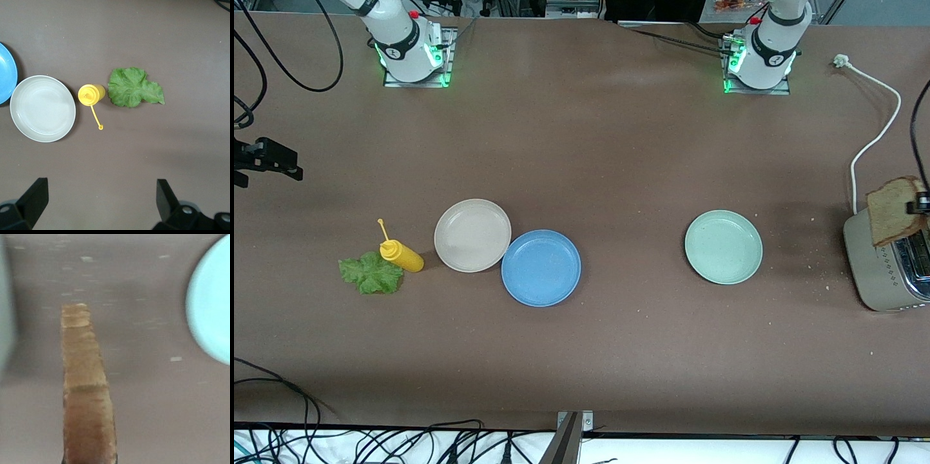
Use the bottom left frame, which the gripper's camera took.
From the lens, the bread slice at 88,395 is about 0.143 metres away.
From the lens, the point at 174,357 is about 0.541 metres away.
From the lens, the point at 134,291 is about 0.496 metres away.
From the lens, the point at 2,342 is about 0.420 metres away.
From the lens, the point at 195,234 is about 0.471 metres away.
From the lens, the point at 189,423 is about 0.589 metres away.
